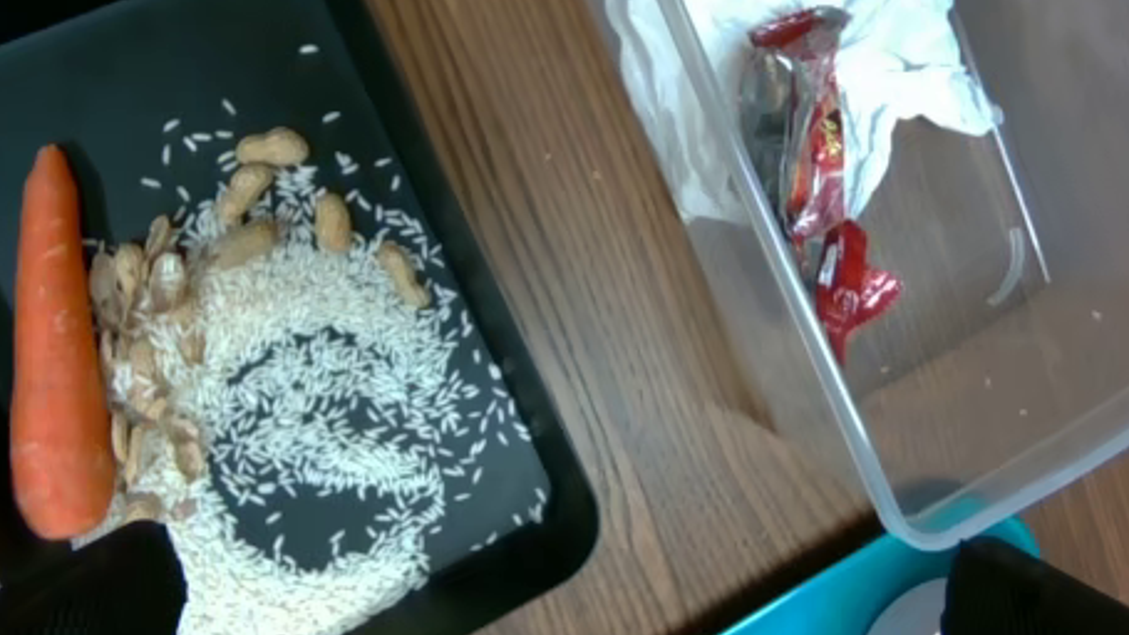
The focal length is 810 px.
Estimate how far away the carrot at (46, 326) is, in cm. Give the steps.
Physical span ≈ 12.7 cm
Endpoints: (29, 171), (70, 536)
Span in the image = √((70 - 29)² + (536 - 171)²) = 367 px
Distance from the camera = focal length × physical span / span in the image = 810 × 12.7 / 367 = 28.0 cm
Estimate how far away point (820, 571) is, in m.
0.37
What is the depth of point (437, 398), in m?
0.32
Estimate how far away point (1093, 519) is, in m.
0.41
